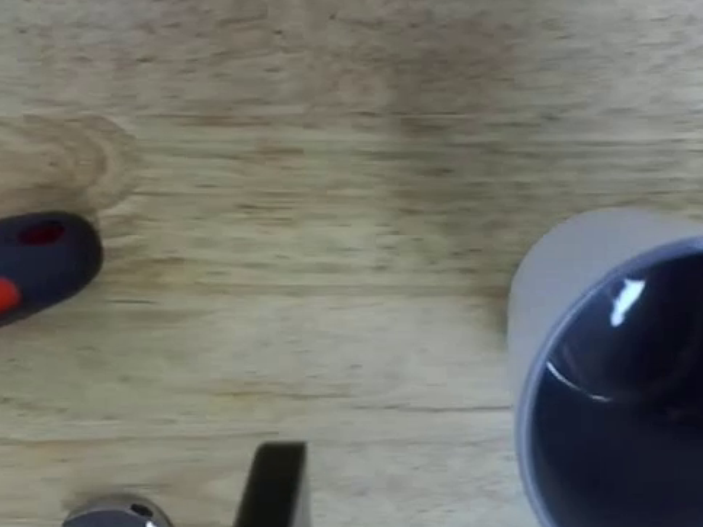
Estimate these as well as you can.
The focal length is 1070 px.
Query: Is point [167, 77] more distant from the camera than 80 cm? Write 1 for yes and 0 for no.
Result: 0
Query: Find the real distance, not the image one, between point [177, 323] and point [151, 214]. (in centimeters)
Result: 3.7
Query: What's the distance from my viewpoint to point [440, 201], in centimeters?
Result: 34.2
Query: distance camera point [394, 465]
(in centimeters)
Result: 35.8
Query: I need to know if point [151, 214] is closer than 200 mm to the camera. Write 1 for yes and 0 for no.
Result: 0
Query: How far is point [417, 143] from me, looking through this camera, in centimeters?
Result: 34.0
